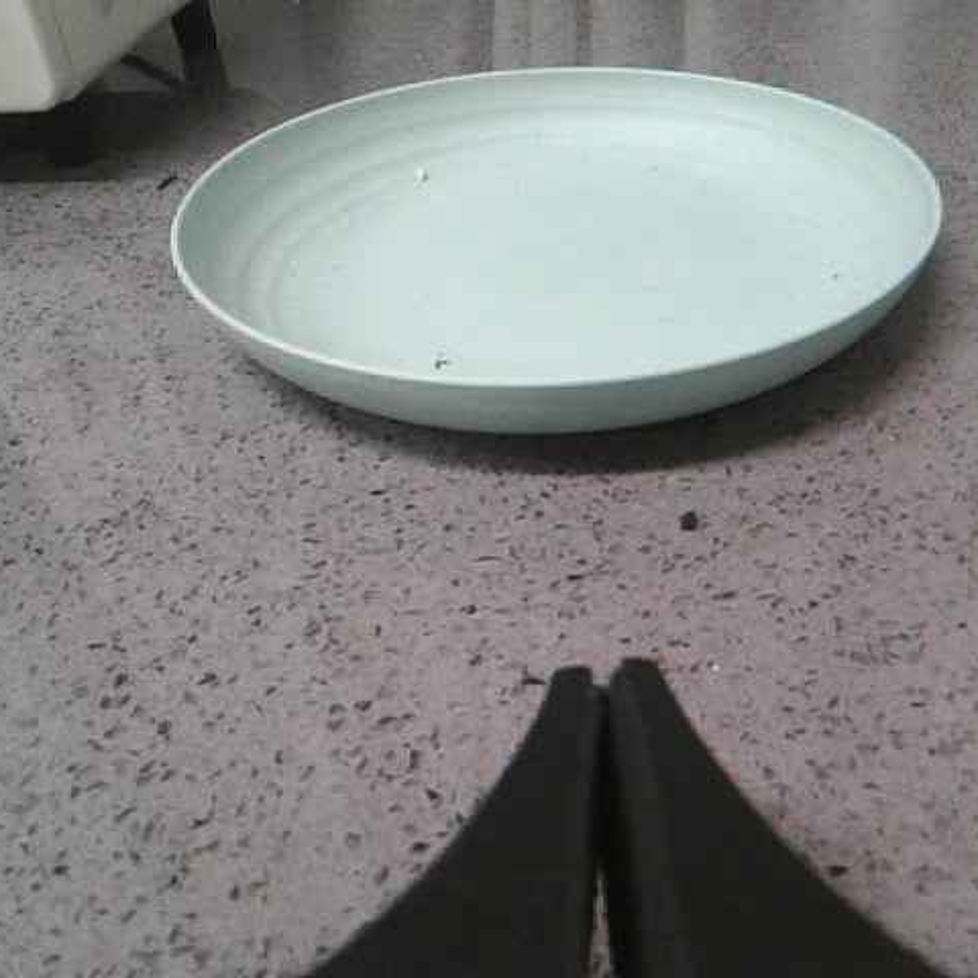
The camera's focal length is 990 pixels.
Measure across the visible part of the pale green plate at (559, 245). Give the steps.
Actual size ≈ 18.1 cm
Edge pixels: (174, 267), (938, 235)
Size in the image = √((938 - 174)² + (267 - 235)²) = 765 px
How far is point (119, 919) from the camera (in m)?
0.139
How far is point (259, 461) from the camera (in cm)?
22.1
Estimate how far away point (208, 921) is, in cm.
13.9
